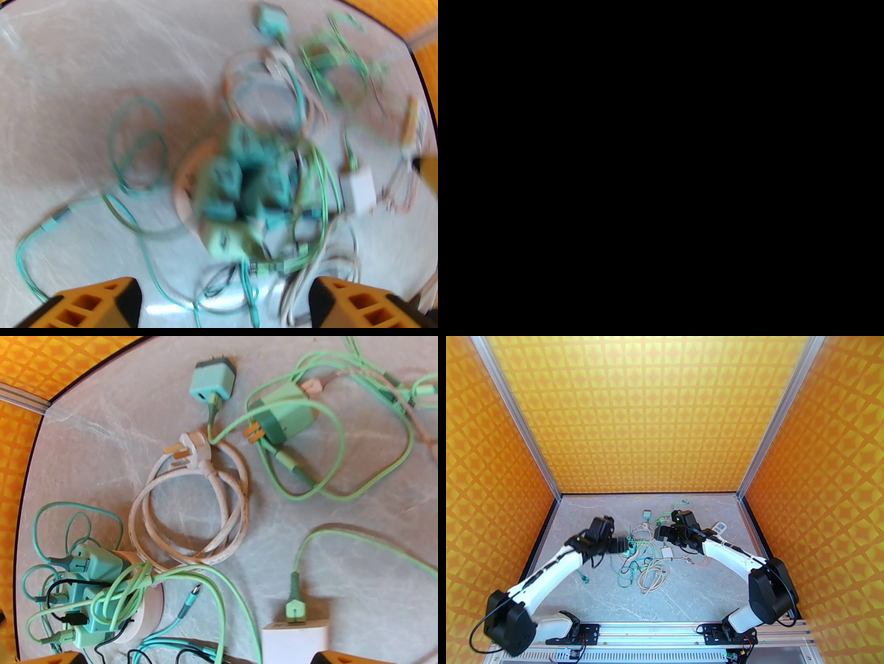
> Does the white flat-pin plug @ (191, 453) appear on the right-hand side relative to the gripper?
No
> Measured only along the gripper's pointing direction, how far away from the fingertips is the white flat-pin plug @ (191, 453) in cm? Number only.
19.1
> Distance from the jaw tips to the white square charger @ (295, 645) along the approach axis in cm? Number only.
4.9
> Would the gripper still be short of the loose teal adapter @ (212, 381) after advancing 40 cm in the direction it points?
No
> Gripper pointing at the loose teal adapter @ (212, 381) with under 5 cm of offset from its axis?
No
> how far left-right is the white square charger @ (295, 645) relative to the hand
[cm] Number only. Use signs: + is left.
-6.4
